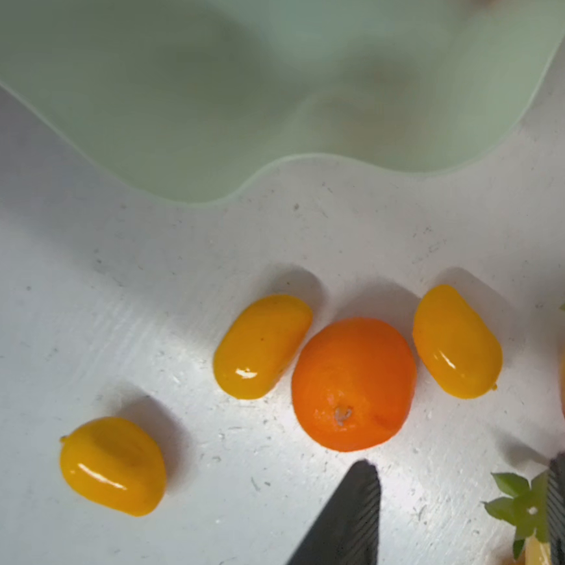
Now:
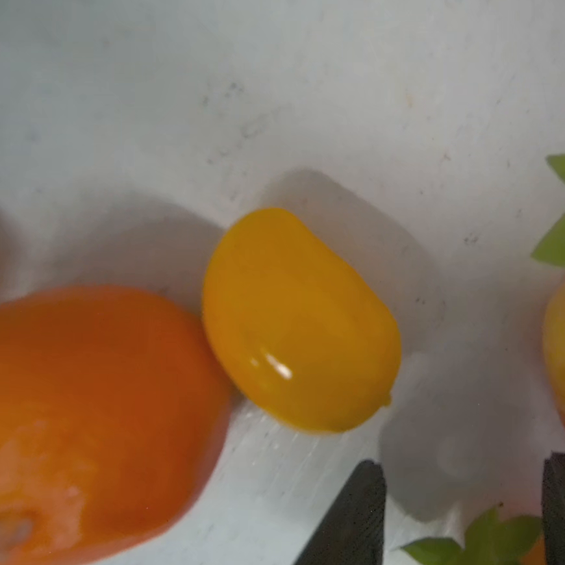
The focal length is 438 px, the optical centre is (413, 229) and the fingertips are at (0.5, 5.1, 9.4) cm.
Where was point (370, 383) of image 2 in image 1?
[486, 374]
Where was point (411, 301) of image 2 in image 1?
[508, 337]
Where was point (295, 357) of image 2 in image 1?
[453, 355]
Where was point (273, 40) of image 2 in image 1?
[445, 208]
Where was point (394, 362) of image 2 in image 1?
[498, 367]
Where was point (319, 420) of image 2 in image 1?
[460, 392]
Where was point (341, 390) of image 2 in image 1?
[472, 376]
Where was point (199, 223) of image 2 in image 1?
[405, 291]
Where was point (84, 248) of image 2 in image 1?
[354, 302]
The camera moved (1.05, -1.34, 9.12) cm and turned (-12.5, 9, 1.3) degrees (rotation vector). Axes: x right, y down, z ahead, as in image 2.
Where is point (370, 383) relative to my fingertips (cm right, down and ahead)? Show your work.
In image 1: (486, 374)
Lens distortion: small
Without the rotation = (486, 374) rotated by (12.5, -9, -1.3) degrees = (417, 271)
Disparity in y = 271 - 383 = -112 px
Pixels from centre = 271 - 229 = 42 px
Depth = (focal length * move down - pixels from centre * move ahead) / disparity = (438 * (-1.34) - 42 * 9.12) / (-112) = (-586.92 - 383.04) / (-112) = -969.96 / (-112) = 8.7 cm
Right of the camera ~ -0.9 cm
Down from the camera ~ 2.9 cm
From the fingertips = (right, down, depth) - fingertips = (-0.9, 2.9, 8.7) - (0.5, 5.1, 9.4) = (-1.4, -2.2, -0.7) cm
Between the fingers? no
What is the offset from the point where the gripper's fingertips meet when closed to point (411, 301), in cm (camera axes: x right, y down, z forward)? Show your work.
In image 1: (508, 337)
Lens distortion: small, but non-square pixels can throw off triangulation
Depth ~ 9.5 cm
Right of the camera = (x - centre x) * depth / focal length = (411 - 413) * 9.5 / 438 = 0.0 cm
Down from the camera = (y - centre y) * depth / focal length = (301 - 229) * 9.5 / 438 = 1.6 cm
From the fingertips = (right, down, depth) - fingertips = (0.0, 1.6, 9.5) - (0.5, 5.1, 9.4) = (-0.5, -3.5, 0.1) cm
Between the fingers? no
